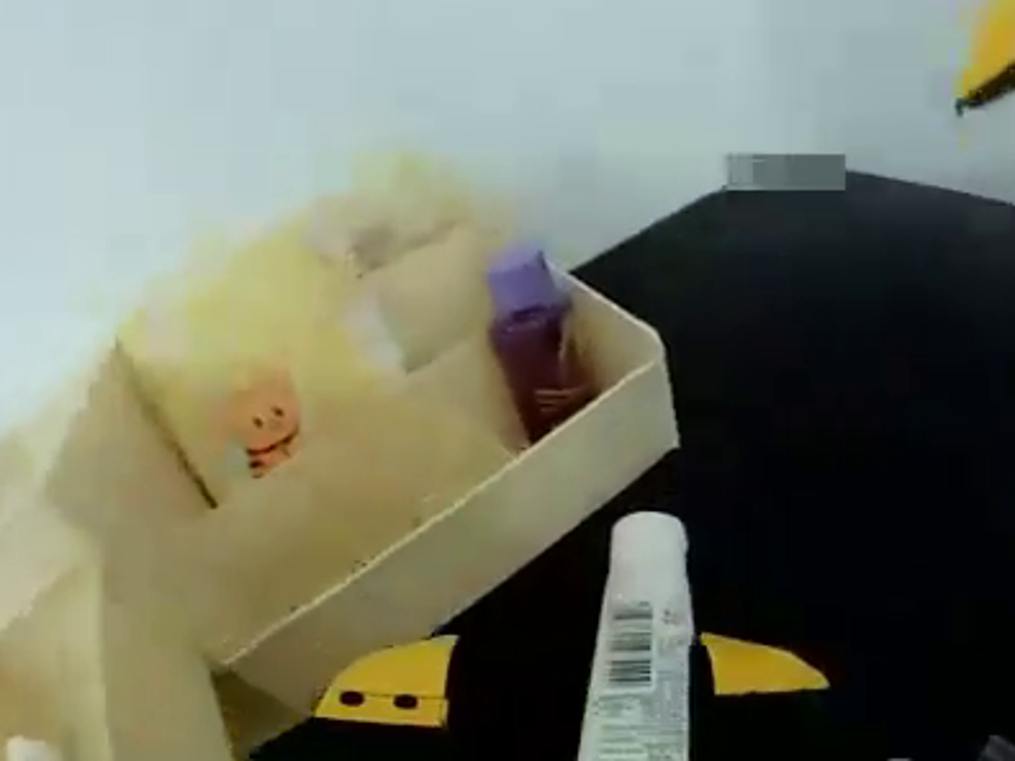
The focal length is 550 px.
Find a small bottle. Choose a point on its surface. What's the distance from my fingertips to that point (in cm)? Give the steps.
Where the fingertips would meet: pixel (559, 608), depth: about 12.4 cm
Small bottle: pixel (533, 332), depth: about 21.4 cm
Ahead = object depth - fingertip depth = 21.4 - 12.4 = 9.0 cm
Right of the fingertips: about -1.2 cm
Down from the fingertips: about -7.6 cm
Distance = sqrt(ahead^2 + right^2 + down^2) = sqrt(9.0^2 + (-1.2)^2 + (-7.6)^2) = 11.8 cm
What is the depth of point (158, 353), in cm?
20.9
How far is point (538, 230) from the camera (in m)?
0.406
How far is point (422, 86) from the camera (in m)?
0.309
